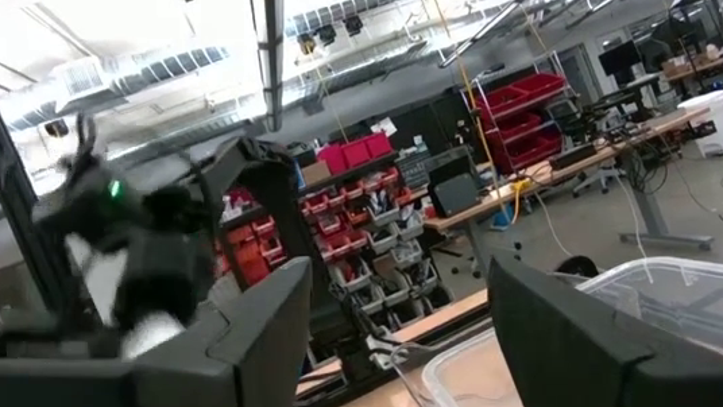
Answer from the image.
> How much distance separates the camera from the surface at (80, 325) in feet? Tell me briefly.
1.0 feet.
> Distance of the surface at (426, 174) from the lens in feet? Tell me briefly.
Around 8.2 feet.
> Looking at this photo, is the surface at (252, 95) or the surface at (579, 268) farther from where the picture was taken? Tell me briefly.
The surface at (252, 95).
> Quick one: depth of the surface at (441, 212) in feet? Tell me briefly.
Depth: 8.1 feet.
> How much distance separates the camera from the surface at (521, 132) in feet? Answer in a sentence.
It's about 16.0 feet away.
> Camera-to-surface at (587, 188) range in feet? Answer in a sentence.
It's 16.0 feet away.
